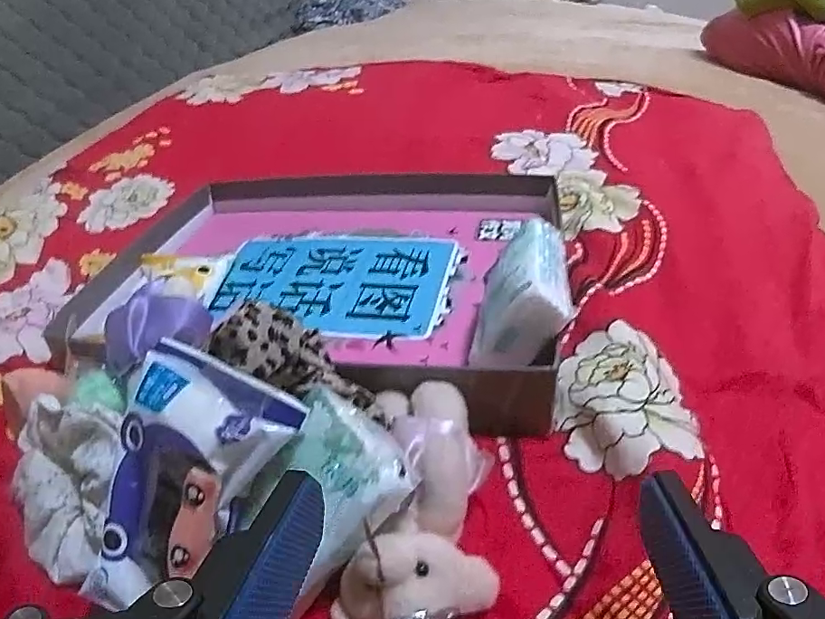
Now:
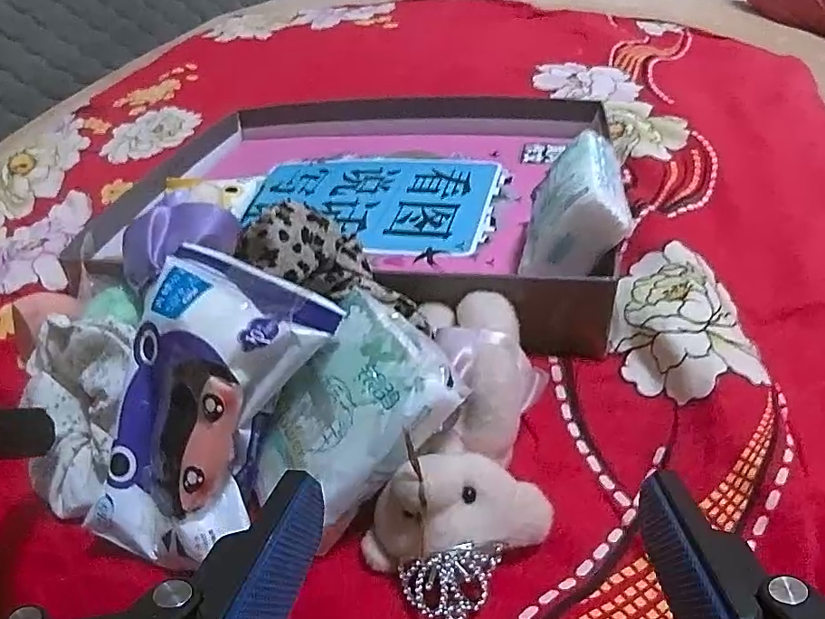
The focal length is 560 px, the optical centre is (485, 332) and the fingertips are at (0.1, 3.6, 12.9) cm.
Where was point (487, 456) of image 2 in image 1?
[438, 534]
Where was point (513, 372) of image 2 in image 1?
[460, 460]
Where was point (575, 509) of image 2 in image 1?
[520, 578]
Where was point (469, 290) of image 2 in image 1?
[423, 379]
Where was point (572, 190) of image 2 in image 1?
[516, 283]
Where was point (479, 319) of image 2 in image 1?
[431, 408]
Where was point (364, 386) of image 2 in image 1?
[326, 476]
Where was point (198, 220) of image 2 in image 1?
[174, 312]
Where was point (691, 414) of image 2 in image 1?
[626, 490]
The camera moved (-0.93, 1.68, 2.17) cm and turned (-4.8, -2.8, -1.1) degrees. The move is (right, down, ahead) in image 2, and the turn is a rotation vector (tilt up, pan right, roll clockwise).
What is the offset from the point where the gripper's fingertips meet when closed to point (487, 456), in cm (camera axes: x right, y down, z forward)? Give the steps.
In image 1: (438, 534)
Lens distortion: too large to triangulate
Estimated depth: about 17.8 cm
Right of the camera = (x - centre x) * depth / focal length = (487 - 485) * 17.8 / 560 = 0.1 cm
Down from the camera = (y - centre y) * depth / focal length = (456 - 332) * 17.8 / 560 = 3.9 cm
From the fingertips = (right, down, depth) - fingertips = (0.1, 3.9, 17.8) - (0.1, 3.6, 12.9) = (0.0, 0.3, 4.9) cm
Would the fingertips close on that exact spot? no
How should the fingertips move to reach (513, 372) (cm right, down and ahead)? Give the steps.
In image 1: (460, 460)
Lens distortion: too large to triangulate
Estimated depth: about 18.8 cm
Right of the camera = (x - centre x) * depth / focal length = (513 - 485) * 18.8 / 560 = 0.9 cm
Down from the camera = (y - centre y) * depth / focal length = (372 - 332) * 18.8 / 560 = 1.3 cm
From the fingertips = (right, down, depth) - fingertips = (0.9, 1.3, 18.8) - (0.1, 3.6, 12.9) = (0.8, -2.3, 5.9) cm
Would the fingertips close on that exact spot? no
